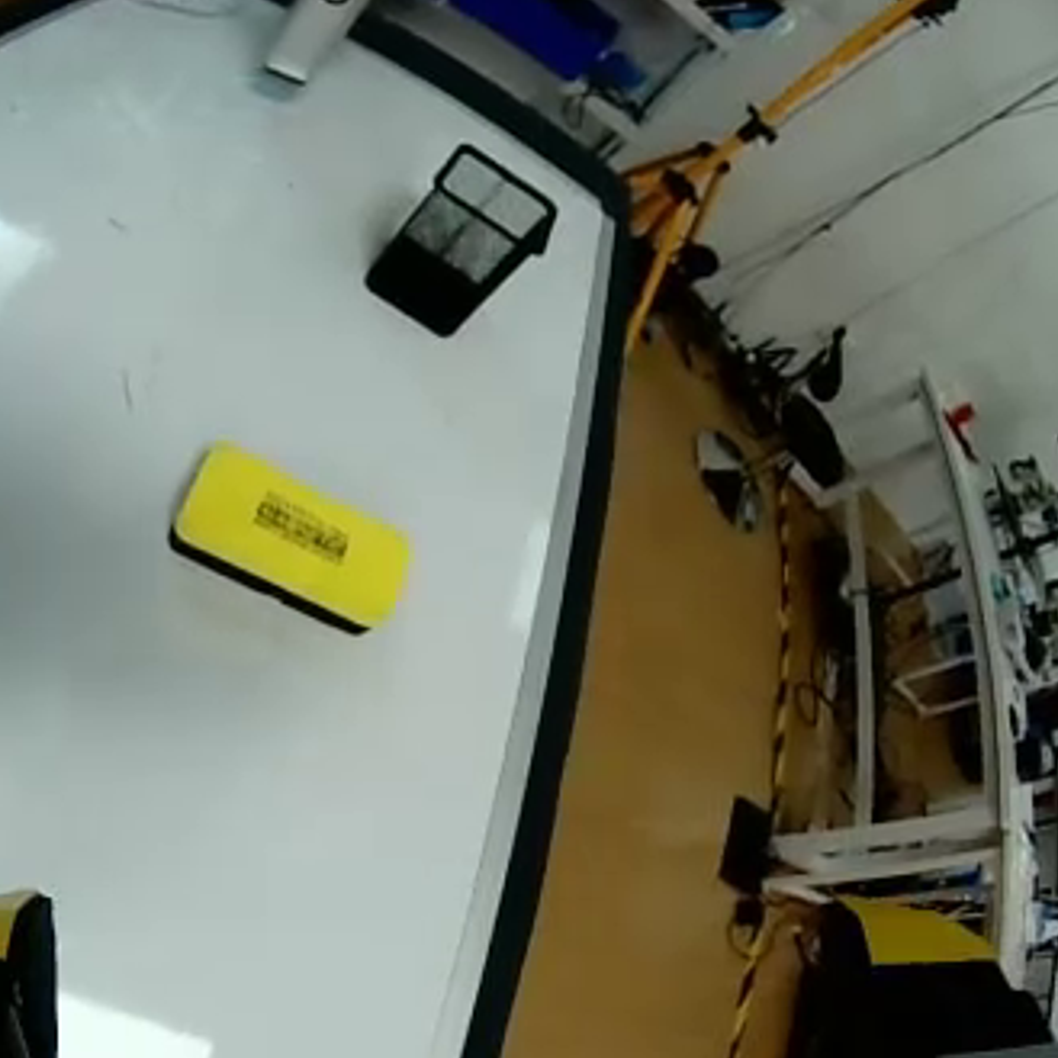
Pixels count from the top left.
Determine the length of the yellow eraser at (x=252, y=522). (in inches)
Approximately 4.2 in.
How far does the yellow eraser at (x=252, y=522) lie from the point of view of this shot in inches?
I'd say 11.5 in.
